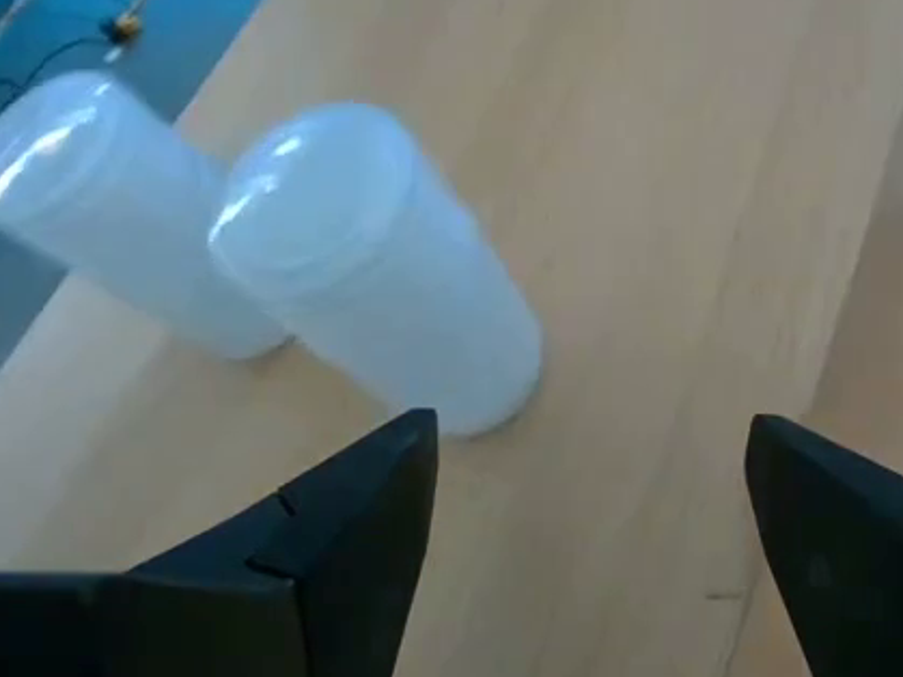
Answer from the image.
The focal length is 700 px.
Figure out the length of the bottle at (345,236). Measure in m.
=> 0.067
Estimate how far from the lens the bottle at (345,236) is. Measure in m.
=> 0.093
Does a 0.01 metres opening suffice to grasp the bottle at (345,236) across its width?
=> No.
